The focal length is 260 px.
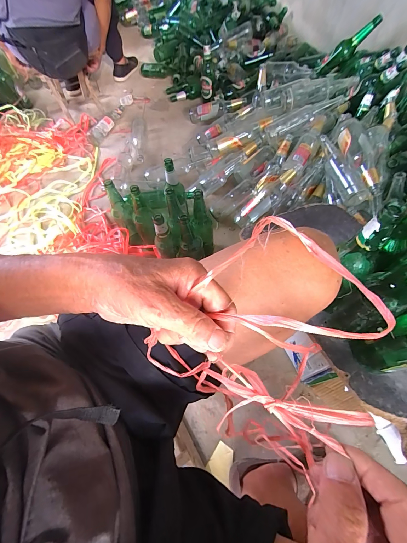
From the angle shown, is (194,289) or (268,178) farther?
(268,178)

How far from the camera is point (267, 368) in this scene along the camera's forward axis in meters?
0.716

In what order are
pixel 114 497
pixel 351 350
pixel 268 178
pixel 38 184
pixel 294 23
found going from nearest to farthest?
pixel 114 497, pixel 351 350, pixel 268 178, pixel 38 184, pixel 294 23

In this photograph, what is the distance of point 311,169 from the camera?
2.936ft

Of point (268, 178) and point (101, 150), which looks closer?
point (268, 178)

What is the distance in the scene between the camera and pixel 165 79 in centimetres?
164.7

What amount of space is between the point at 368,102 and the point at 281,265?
107.9 centimetres

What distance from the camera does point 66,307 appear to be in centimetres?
23.9

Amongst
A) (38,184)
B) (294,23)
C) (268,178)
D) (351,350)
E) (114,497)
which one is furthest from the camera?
(294,23)

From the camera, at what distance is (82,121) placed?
4.475ft

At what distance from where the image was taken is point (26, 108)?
1442 mm

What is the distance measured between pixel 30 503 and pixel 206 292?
0.674 ft

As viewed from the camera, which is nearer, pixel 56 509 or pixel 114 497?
pixel 56 509

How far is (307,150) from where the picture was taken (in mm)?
895

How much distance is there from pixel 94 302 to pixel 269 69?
1483 mm

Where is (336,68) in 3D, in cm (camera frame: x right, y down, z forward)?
(57.2, -87.1, 112.5)

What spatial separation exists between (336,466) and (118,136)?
1507 millimetres

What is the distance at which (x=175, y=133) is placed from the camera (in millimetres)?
1317

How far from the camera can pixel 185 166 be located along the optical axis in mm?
1066

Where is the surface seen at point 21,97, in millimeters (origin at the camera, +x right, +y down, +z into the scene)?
(-1015, -968, 1459)

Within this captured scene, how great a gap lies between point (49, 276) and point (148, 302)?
9.5 cm

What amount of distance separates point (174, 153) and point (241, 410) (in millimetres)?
1100

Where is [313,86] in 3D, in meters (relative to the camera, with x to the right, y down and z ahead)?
(0.443, -0.745, 1.058)
